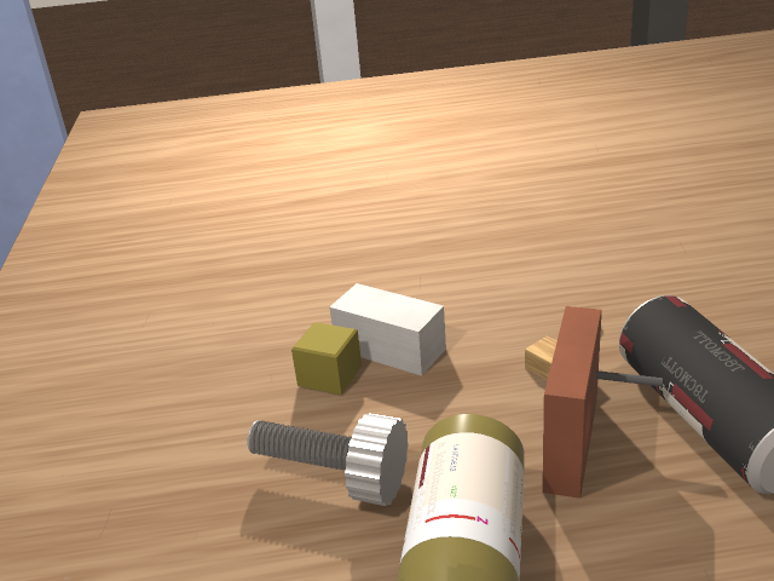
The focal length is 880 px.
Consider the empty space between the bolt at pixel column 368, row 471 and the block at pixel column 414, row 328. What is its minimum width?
About 83 millimetres
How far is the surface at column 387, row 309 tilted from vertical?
About 90 degrees
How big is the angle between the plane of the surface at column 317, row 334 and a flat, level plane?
About 0 degrees
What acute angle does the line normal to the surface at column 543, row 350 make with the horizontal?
About 89 degrees
